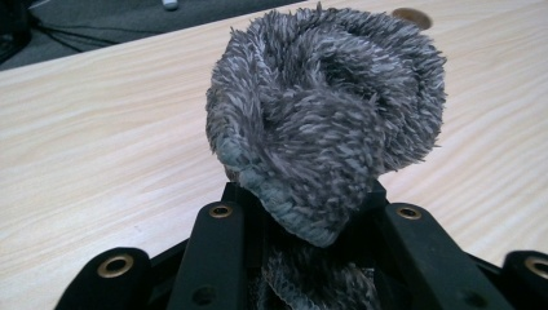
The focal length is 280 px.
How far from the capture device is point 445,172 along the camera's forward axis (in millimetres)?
226

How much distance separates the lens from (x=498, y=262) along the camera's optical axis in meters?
0.19

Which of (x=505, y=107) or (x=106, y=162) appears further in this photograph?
(x=505, y=107)

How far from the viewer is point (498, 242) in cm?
19.6

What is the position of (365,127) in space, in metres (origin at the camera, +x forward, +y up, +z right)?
(0.075, 0.008, 0.024)

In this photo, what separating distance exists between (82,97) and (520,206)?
1.224 ft

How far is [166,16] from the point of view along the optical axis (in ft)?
4.76

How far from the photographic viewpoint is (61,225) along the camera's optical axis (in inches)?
7.35

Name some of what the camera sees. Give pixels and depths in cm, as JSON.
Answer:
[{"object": "cloth", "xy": [326, 107], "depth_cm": 7.7}]

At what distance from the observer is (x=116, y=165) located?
21.4 centimetres

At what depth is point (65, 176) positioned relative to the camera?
207 mm

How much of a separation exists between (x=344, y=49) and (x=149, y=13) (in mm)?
1687

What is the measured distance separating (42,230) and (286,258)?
187 mm

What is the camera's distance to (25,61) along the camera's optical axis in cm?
121.5

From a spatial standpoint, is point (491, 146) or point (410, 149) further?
point (491, 146)

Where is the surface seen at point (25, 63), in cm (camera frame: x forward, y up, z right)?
(120.5, 39.6, -107.7)

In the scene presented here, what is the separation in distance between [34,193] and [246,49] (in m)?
0.21
